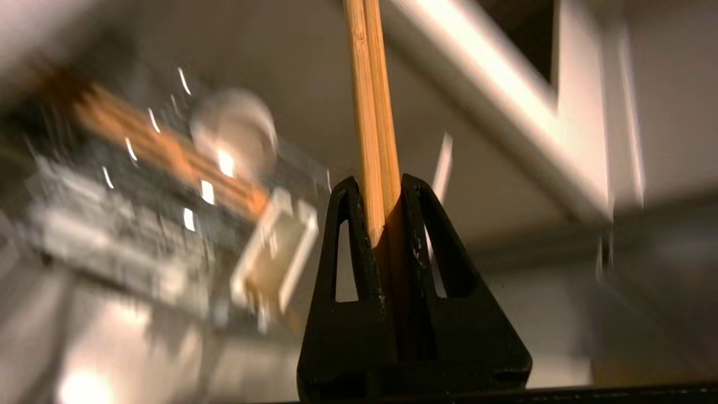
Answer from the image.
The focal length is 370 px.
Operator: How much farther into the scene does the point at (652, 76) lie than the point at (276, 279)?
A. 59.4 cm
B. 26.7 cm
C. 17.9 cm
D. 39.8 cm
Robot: C
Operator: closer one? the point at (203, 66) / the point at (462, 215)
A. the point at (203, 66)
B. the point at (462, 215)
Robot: A
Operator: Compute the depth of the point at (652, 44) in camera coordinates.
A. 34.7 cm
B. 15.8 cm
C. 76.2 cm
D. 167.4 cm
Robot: C
